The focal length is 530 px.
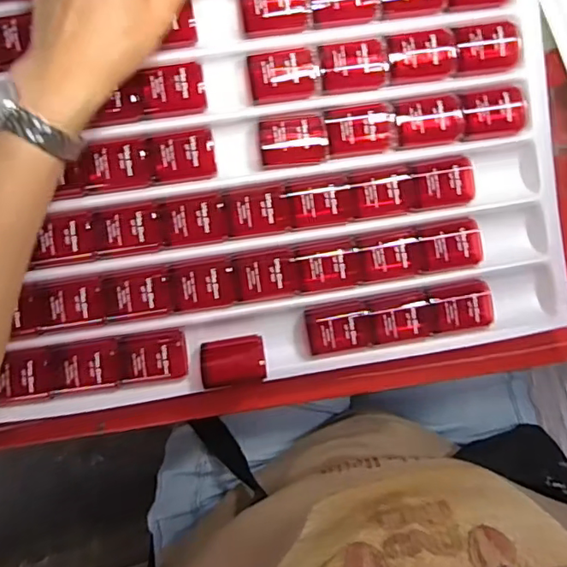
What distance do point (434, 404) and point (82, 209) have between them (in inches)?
12.58

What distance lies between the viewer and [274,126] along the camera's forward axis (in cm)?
32.0

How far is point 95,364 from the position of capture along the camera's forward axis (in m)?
0.34

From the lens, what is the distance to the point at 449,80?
1.092ft

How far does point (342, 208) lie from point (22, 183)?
0.18 m

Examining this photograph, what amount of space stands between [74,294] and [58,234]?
0.04 m

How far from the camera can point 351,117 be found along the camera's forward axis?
32.2 cm

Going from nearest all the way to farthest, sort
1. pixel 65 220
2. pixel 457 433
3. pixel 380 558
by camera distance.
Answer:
pixel 380 558 → pixel 65 220 → pixel 457 433

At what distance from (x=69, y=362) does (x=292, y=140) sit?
194mm

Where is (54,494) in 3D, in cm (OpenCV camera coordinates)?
(-32.5, 29.0, 81.6)

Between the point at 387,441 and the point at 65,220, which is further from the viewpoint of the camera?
the point at 387,441

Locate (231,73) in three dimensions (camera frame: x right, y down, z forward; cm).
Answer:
(-3.4, -13.8, 32.9)

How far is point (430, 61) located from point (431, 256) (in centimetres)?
12.3

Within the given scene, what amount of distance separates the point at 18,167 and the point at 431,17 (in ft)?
0.85

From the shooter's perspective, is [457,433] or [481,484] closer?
[481,484]

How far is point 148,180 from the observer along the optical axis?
0.33 metres

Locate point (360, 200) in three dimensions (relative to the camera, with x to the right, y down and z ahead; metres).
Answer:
(0.049, -0.055, 0.334)

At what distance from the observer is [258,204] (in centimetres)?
33.1

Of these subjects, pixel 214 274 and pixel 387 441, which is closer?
pixel 214 274

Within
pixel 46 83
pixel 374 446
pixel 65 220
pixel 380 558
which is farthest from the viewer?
pixel 374 446

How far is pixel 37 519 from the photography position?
0.80 meters

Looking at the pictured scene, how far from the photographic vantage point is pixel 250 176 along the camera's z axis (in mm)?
340

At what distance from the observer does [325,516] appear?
0.35 m
